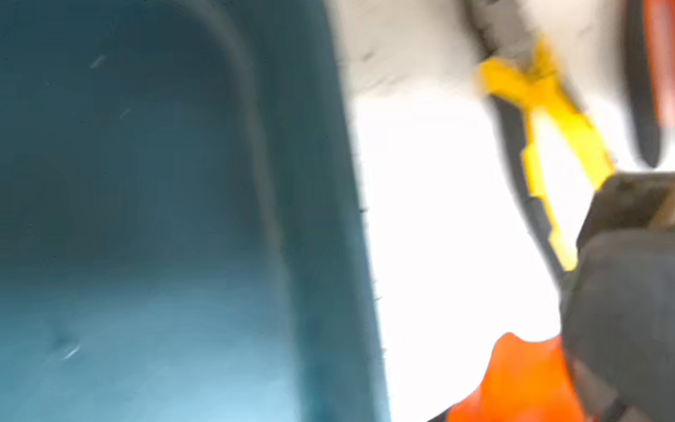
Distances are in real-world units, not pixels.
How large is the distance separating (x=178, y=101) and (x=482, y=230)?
123 millimetres

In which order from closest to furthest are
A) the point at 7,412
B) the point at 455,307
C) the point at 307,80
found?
1. the point at 307,80
2. the point at 7,412
3. the point at 455,307

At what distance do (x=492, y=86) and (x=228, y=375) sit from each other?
145mm

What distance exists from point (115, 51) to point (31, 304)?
0.08m

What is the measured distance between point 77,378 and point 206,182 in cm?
7.0

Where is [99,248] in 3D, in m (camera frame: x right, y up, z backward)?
(-0.071, -0.012, -0.203)

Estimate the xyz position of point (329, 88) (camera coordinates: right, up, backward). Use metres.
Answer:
(0.000, 0.030, -0.155)

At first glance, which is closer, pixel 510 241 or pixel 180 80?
pixel 180 80

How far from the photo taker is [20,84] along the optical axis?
200mm

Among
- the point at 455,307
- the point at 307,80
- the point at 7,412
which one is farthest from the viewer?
the point at 455,307

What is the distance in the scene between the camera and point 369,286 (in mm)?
156

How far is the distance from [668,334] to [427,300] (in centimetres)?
17.5

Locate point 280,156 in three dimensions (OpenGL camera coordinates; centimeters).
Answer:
(-1.7, 1.7, -20.5)

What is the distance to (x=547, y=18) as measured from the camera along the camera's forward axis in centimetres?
24.5

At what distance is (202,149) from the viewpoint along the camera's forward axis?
211mm

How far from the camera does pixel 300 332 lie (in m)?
0.21

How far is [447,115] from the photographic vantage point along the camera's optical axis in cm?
23.4

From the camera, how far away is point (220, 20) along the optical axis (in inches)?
8.27

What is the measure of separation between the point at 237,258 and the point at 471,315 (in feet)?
0.32

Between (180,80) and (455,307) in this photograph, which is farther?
(455,307)

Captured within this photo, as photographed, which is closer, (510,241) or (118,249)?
(118,249)

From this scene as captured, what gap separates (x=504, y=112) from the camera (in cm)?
22.7

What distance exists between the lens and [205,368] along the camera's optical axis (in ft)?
0.69
